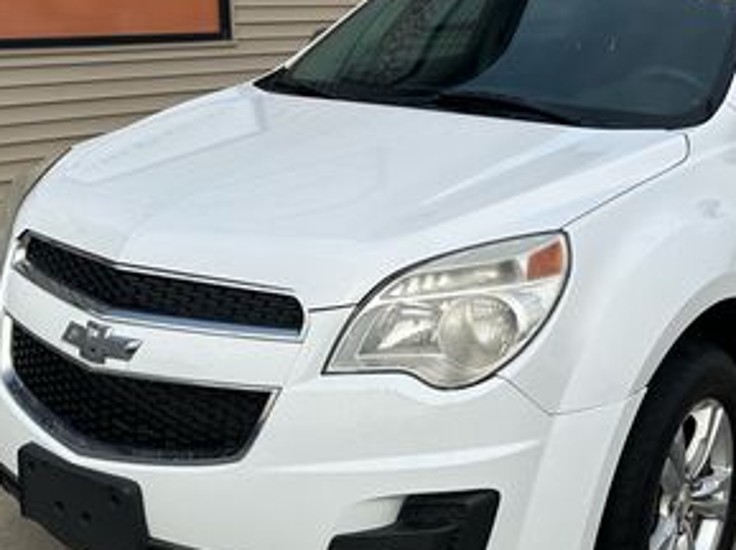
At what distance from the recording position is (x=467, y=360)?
2.26 meters

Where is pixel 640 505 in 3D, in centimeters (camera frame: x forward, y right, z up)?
(245, 56, -48)

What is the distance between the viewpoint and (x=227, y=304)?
2.37 metres

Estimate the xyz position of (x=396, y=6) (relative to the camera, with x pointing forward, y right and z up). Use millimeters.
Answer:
(4025, 97, 914)

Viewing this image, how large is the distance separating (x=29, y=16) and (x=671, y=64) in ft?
15.8

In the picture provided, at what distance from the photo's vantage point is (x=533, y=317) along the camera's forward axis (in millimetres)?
2292

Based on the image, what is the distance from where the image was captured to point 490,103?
3.20 m

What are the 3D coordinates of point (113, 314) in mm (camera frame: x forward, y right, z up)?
(2492, -522, -80)

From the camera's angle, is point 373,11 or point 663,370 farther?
point 373,11

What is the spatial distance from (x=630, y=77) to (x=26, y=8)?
4756 mm

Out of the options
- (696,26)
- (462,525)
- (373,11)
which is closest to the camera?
(462,525)

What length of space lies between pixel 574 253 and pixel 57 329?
1115 millimetres

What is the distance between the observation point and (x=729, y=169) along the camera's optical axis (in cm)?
287

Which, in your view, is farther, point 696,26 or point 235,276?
point 696,26

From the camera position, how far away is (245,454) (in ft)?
7.49

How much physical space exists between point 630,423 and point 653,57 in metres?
1.28

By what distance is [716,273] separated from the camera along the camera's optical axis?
8.67 ft

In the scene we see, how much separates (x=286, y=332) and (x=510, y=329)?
429mm

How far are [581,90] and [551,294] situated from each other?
108 centimetres

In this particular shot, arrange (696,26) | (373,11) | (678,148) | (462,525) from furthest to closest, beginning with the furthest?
(373,11)
(696,26)
(678,148)
(462,525)

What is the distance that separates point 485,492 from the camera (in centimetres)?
224

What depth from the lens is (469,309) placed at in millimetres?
2285
